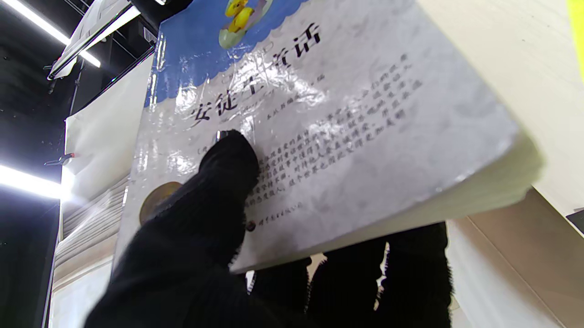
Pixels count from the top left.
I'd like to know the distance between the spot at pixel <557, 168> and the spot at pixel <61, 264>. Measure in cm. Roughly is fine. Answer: Straight line: 95cm.
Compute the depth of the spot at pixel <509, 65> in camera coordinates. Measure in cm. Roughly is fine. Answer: Close to 29cm.
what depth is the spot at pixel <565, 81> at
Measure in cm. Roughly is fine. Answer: 24cm, roughly.
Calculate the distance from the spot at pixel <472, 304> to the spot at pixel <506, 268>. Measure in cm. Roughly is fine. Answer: Straight line: 7cm.
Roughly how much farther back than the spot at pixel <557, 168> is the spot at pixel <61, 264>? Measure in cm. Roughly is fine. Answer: Roughly 29cm.
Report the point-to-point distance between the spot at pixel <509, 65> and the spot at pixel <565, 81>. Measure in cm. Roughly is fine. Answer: Around 7cm, point to point.
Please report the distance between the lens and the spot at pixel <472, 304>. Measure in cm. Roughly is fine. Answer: That's 36cm.
